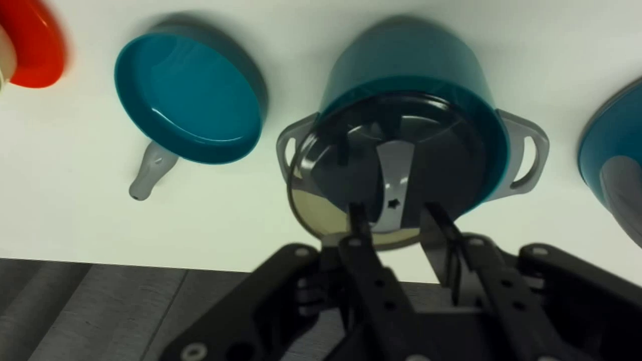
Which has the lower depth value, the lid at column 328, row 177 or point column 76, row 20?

the lid at column 328, row 177

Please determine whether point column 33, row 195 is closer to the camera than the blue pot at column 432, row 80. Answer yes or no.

no

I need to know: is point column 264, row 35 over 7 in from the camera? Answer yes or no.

yes

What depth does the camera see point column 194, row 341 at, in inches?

~3.3 in

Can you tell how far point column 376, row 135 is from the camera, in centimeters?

~17.9 cm

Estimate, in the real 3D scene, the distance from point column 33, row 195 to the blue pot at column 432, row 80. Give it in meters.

~0.469 m

